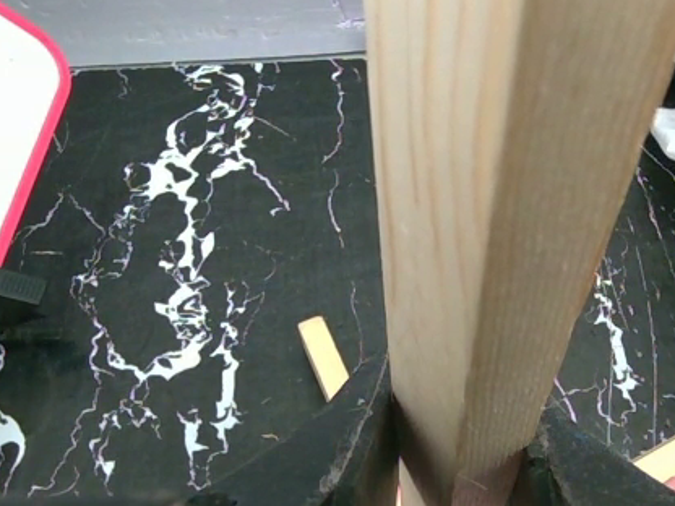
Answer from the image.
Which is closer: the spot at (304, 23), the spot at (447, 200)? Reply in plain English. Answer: The spot at (447, 200) is closer.
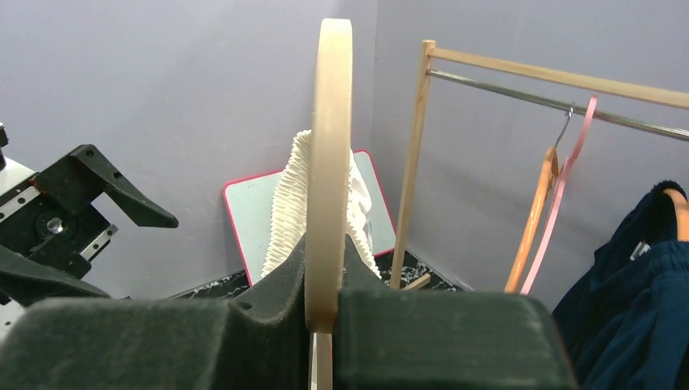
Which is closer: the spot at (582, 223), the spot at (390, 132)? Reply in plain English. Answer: The spot at (582, 223) is closer.
